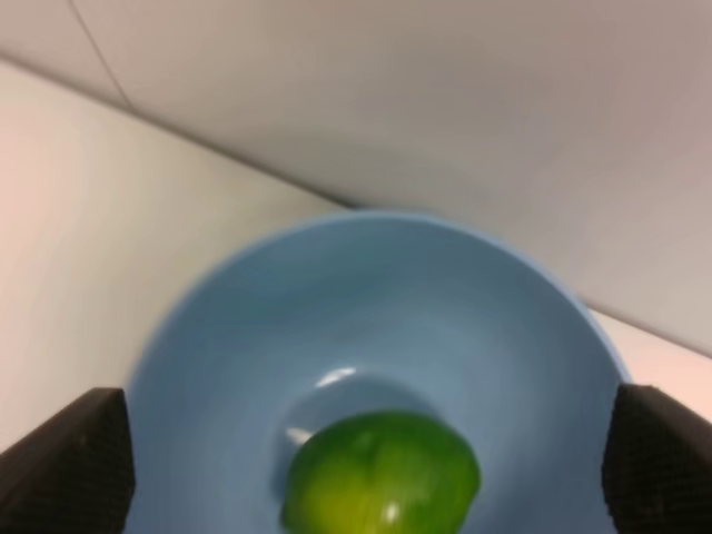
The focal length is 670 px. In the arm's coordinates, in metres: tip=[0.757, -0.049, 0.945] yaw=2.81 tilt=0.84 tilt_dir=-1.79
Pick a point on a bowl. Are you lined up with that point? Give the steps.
Bowl: at (223, 334)
Where the gripper would land, going straight down: (413, 516)
Error right in the picture ≈ -0.082 m
Error up in the picture ≈ 0.079 m
Picture right, in the arm's axes = (cos(yaw), sin(yaw)) = (cos(2.81), sin(2.81)) = (-0.946, 0.326)
Picture up, in the arm's axes = (-sin(yaw), cos(yaw)) = (-0.326, -0.946)
Move = error right · picture right + error up · picture up = -0.082 · (-0.946, 0.326) + 0.079 · (-0.326, -0.946) = (0.052, -0.101) m
Goal = tip + move = (0.757, -0.049) + (0.052, -0.101) = (0.809, -0.150) m
Distance to move = √(0.052² + (-0.101)²) = 0.114 m
Lined up (within 0.02 m)? 0.114 ≥ 0.02, so no
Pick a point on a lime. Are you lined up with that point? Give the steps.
Lime: at (381, 473)
Where the gripper would land, going straight down: (413, 516)
Error right in the picture ≈ -0.012 m
Error up in the picture ≈ 0.015 m
Picture right, in the arm's axes = (cos(yaw), sin(yaw)) = (cos(2.81), sin(2.81)) = (-0.946, 0.326)
Picture up, in the arm's axes = (-sin(yaw), cos(yaw)) = (-0.326, -0.946)
Move = error right · picture right + error up · picture up = -0.012 · (-0.946, 0.326) + 0.015 · (-0.326, -0.946) = (0.006, -0.018) m
Goal = tip + move = (0.757, -0.049) + (0.006, -0.018) = (0.763, -0.067) m
Distance to move = √(0.006² + (-0.018)²) = 0.019 m
Lined up (within 0.02 m)? 0.019 < 0.02, so yes
